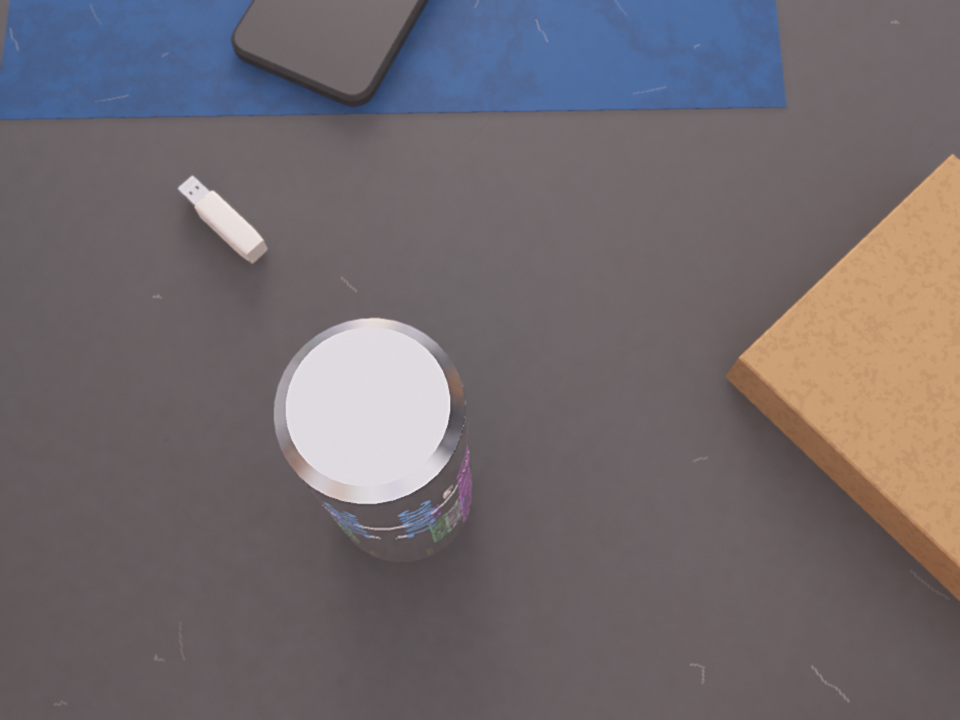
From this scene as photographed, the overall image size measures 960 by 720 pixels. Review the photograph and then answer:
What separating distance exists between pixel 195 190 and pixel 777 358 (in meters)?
0.243

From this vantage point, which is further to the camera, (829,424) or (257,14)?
(257,14)

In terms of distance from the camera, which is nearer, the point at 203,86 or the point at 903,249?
the point at 903,249

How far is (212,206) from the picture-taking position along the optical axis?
46.0 cm

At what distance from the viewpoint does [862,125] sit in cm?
48.1

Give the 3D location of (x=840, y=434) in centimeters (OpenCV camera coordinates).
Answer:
(13.2, 2.7, 41.4)

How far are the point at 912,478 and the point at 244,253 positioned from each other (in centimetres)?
27.0

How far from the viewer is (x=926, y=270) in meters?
0.432

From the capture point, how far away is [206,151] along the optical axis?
18.93 inches

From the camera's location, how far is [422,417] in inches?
12.08

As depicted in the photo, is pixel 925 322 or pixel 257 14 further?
pixel 257 14

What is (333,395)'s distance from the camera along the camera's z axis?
30.9cm

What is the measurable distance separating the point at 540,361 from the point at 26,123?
0.245 meters

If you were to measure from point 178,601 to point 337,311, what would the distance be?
12.9cm

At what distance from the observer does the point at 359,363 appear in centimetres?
31.2

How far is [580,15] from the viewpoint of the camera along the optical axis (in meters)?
0.498

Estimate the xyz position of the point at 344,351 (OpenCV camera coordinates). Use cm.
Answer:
(-3.8, -0.2, 31.3)
